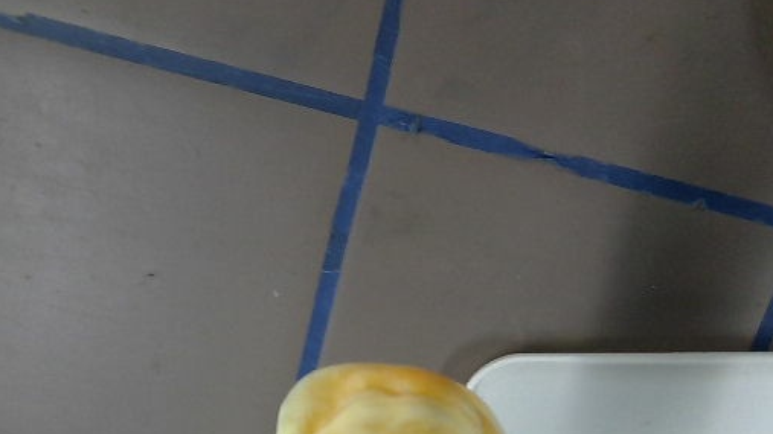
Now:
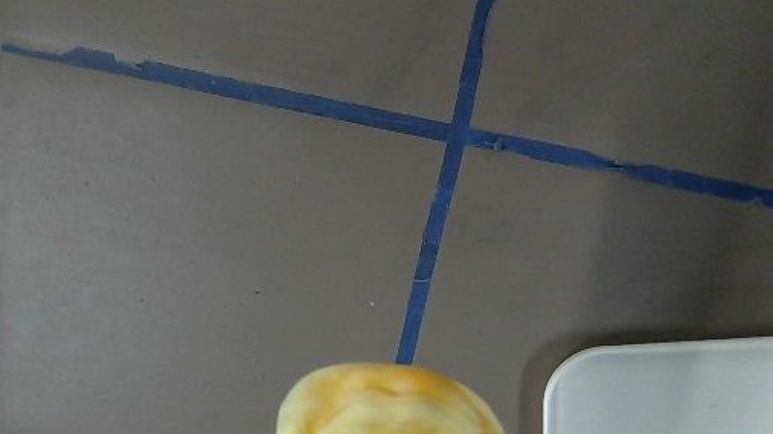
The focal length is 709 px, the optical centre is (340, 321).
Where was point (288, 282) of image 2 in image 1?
[185, 265]
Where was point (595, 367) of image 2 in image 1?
[519, 375]
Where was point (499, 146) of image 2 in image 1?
[415, 128]
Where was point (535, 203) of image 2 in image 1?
[455, 192]
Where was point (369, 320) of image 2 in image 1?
[272, 311]
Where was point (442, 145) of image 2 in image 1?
[353, 123]
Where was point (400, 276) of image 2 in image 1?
[306, 265]
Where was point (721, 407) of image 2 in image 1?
[653, 425]
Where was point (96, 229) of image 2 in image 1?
out of view
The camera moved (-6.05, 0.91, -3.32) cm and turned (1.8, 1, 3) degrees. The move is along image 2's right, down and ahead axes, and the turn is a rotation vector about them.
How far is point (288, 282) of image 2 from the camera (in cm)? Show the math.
Same point in image 1: (185, 265)
Lens distortion: small
With the camera's turn undone = (185, 265) rotated by (-1.8, -1, -3) degrees = (170, 296)
Shift in x = 170 - 288 = -118 px
Pixels from centre = 170 - 340 = -170 px
Depth = (focal length * move right - pixels from centre * move ahead) / shift = (709 * (-6.05) - (-170) * (-3.32)) / (-118) = (-4289.45 - 564.4) / (-118) = -4853.85 / (-118) = 41.1 cm
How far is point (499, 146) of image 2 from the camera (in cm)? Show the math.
Same point in image 1: (415, 128)
Lens distortion: small
With the camera's turn undone = (415, 128) rotated by (-1.8, -1, -3) degrees = (392, 149)
Shift in x = 392 - 499 = -107 px
Pixels from centre = 392 - 340 = 52 px
Depth = (focal length * move right - pixels from centre * move ahead) / shift = (709 * (-6.05) - 52 * (-3.32)) / (-107) = (-4289.45 - (-172.64)) / (-107) = -4116.81 / (-107) = 38.5 cm
